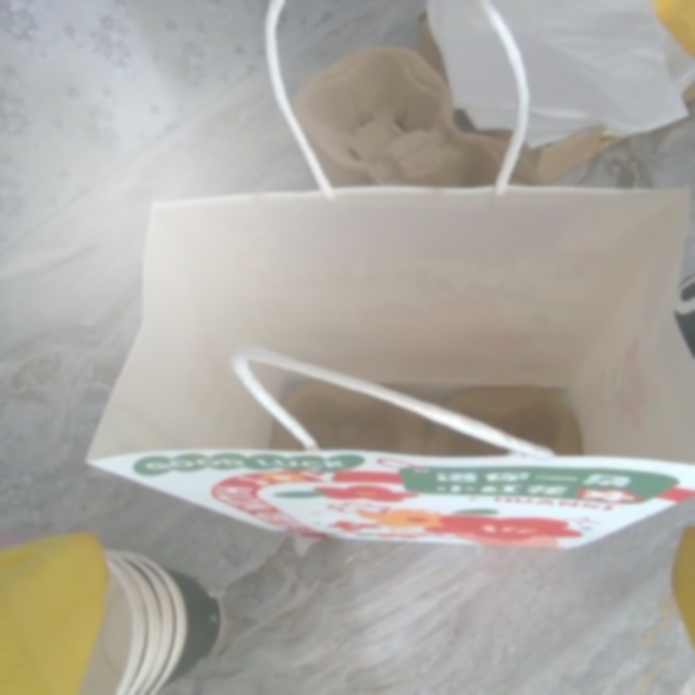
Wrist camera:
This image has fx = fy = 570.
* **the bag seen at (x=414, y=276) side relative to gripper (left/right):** right
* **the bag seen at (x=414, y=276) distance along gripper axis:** 7.9 inches
